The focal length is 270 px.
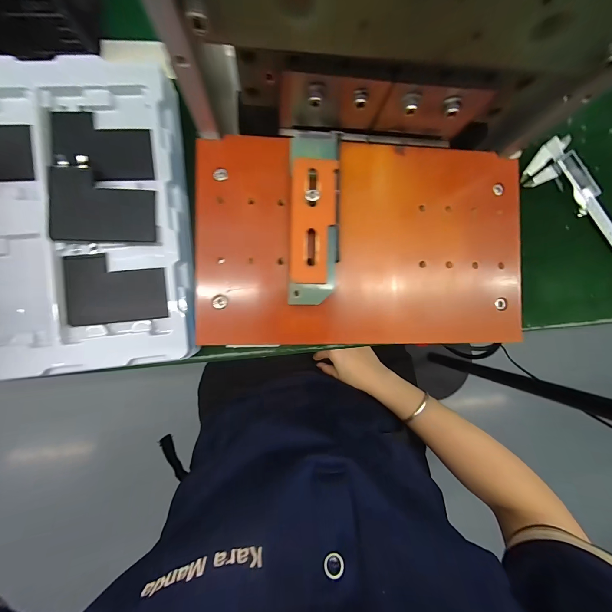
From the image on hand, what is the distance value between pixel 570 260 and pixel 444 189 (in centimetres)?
26.2

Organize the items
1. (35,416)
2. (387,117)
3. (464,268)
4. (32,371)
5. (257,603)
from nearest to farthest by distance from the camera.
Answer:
(257,603), (387,117), (464,268), (32,371), (35,416)

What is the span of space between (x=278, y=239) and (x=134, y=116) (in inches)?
7.92

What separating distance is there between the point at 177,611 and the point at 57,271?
26.5cm

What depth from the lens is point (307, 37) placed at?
118 millimetres

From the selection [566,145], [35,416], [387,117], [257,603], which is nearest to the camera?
[257,603]

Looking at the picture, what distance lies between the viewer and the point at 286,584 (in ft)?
0.490

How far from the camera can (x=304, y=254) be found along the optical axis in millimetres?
173

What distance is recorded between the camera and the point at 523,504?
289 millimetres

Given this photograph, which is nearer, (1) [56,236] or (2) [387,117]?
(2) [387,117]

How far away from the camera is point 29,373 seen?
23.8 cm

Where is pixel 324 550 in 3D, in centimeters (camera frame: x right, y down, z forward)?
(1.2, 15.1, 16.8)

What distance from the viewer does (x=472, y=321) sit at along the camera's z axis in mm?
195

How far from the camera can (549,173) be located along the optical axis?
1.045 ft

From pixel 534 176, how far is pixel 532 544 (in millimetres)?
381

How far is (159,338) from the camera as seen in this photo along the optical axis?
24.9cm

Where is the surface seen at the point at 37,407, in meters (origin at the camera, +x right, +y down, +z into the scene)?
(-0.456, 0.172, 0.463)

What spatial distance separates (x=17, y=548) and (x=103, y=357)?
18.96 inches

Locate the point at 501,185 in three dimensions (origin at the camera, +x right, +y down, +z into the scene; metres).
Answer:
(0.144, -0.089, 0.201)

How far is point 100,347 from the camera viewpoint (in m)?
0.239

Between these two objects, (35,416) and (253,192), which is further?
(35,416)

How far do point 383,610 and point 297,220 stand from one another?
0.753ft

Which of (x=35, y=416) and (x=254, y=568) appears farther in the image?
(x=35, y=416)
